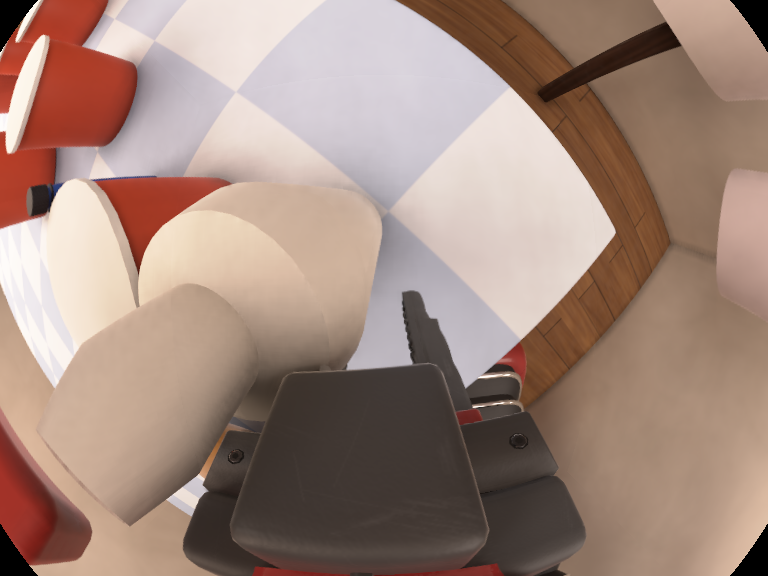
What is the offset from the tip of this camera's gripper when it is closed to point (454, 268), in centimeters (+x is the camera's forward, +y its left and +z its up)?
(5.9, -6.5, 2.8)

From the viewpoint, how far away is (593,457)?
0.71 m

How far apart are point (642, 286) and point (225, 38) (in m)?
1.75

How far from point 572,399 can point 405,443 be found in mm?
1421

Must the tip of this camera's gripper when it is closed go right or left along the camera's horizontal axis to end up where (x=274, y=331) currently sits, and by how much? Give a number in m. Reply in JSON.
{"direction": "left", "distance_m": 0.017}

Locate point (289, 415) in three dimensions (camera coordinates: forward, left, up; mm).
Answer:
(38, 15, -20)

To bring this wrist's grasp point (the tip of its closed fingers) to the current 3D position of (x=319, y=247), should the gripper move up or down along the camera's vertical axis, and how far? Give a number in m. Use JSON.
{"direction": "up", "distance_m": 0.020}

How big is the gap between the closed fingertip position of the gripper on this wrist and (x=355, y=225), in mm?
86

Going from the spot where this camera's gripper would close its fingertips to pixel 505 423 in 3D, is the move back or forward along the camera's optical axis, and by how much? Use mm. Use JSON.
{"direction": "back", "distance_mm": 113}

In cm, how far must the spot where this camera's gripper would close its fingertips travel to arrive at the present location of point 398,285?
6.9

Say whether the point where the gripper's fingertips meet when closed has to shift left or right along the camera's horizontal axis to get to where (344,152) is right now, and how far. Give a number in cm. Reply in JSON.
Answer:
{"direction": "left", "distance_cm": 2.8}

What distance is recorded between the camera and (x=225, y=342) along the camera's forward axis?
4.0 cm

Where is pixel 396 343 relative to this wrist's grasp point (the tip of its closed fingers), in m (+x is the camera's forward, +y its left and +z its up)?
(0.085, -0.016, -0.041)

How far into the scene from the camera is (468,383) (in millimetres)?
269

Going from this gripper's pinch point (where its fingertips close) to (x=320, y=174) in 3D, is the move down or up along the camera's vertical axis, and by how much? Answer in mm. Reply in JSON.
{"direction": "up", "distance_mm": 104}

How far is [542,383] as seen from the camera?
3.811 feet

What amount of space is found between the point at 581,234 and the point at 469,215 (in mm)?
122

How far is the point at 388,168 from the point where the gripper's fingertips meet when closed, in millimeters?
112

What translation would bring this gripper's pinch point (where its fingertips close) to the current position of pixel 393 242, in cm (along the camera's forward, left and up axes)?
(5.3, -1.2, 4.9)

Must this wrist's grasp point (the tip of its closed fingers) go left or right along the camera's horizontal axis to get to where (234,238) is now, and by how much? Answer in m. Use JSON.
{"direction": "left", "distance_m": 0.024}
